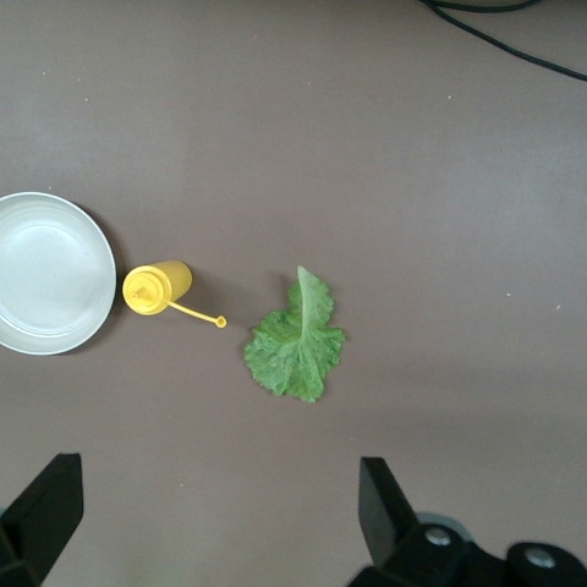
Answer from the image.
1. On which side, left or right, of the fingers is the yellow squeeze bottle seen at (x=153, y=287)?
left
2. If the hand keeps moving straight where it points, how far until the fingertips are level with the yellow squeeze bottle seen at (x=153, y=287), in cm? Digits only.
29
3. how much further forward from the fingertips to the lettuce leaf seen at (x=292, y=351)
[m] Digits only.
0.41
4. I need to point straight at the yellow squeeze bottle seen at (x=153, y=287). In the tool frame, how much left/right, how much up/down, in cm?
8 to the left; 3 up
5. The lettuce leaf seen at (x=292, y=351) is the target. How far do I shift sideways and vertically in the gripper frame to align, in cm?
6 to the right; 6 down
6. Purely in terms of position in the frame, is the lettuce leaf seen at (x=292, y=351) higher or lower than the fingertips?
higher
